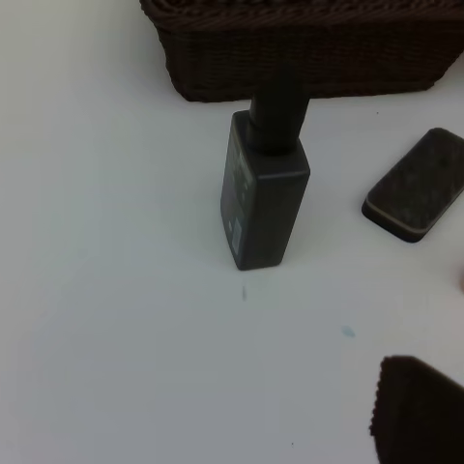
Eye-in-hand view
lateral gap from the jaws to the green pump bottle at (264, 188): right 0.058 meters
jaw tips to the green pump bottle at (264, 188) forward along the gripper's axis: 0.222 meters
